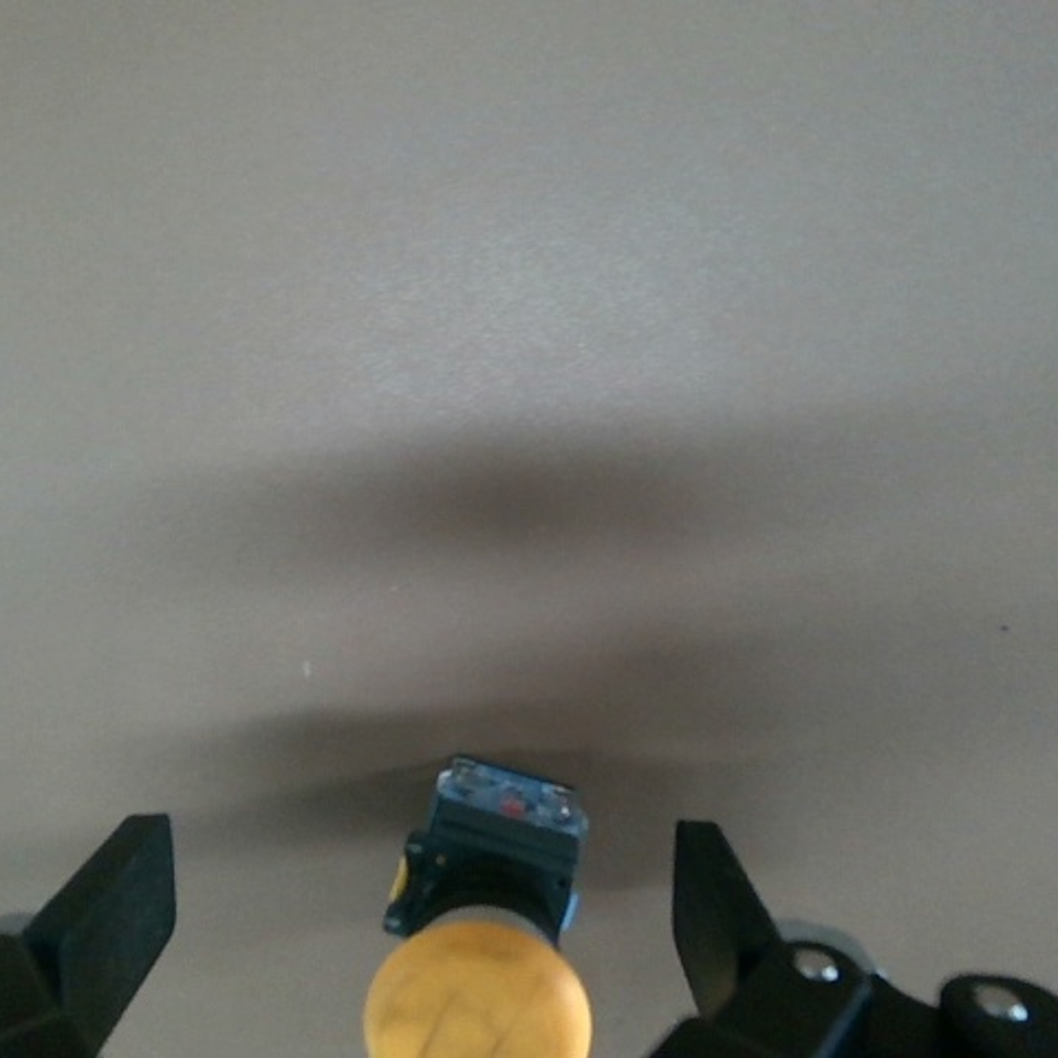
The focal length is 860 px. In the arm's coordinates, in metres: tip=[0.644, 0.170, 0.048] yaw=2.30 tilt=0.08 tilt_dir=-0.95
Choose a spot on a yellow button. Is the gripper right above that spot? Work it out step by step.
Yellow button: at (483, 937)
Spot straight below the gripper: (448, 786)
Offset right in the image ≈ 0.011 m
Offset up in the image ≈ -0.006 m
Image right, in the arm's axes = (cos(yaw), sin(yaw)) = (cos(2.30), sin(2.30)) = (-0.666, 0.746)
Image up, in the arm's axes = (-sin(yaw), cos(yaw)) = (-0.746, -0.666)
Move = offset right * image right + offset up * image up = 0.011 * (-0.666, 0.746) + (-0.006) * (-0.746, -0.666) = (-0.003, 0.012) m
New position = tip + move = (0.644, 0.170) + (-0.003, 0.012) = (0.641, 0.182) m
Length of the move = sqrt((-0.003)^2 + 0.012^2) = 0.012 m
Lined up (within 0.02 m)? 0.012 < 0.02, so yes
